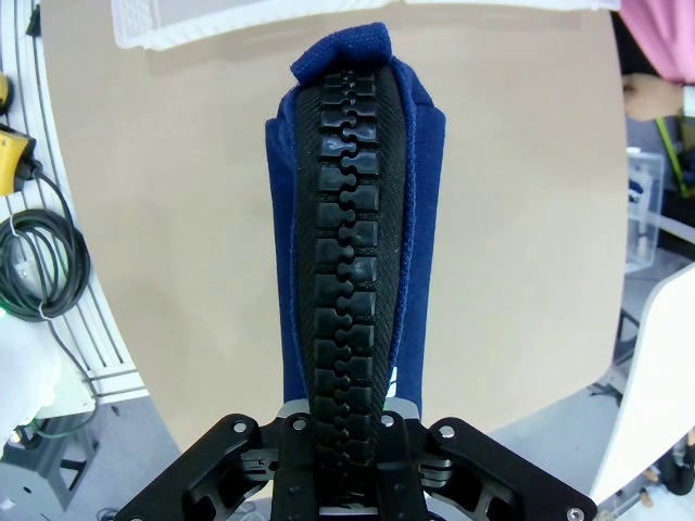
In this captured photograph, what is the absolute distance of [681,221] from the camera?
1332 mm

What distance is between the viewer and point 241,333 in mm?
361

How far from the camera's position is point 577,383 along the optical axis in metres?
0.492

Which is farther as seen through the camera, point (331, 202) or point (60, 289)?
point (60, 289)

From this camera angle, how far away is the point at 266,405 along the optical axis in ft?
1.287

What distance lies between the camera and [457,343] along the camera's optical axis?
1.361ft

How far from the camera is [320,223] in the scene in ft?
0.261

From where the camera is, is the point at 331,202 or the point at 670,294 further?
the point at 670,294

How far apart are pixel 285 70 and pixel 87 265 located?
1.108ft

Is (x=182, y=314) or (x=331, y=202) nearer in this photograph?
(x=331, y=202)

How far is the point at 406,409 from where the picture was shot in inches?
4.66

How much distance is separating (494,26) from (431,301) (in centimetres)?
28.2

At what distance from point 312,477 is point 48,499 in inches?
59.01

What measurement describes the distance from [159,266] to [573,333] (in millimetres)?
489

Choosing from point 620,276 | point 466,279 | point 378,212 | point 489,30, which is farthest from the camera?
point 620,276

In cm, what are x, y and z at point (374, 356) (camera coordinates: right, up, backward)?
(0.6, -1.9, -8.3)

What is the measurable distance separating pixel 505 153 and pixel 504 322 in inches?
7.36

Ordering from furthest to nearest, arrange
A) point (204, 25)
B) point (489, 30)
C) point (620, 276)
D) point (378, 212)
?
point (620, 276), point (489, 30), point (204, 25), point (378, 212)

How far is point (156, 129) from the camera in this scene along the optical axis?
11.29 inches

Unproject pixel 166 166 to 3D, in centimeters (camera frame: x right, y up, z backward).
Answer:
(-15.1, 8.4, -29.9)

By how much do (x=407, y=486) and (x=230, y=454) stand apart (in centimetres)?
4.8

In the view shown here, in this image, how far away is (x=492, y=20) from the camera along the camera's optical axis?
30.8 cm

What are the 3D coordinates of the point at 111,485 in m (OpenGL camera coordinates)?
(-1.098, -1.011, -1.399)
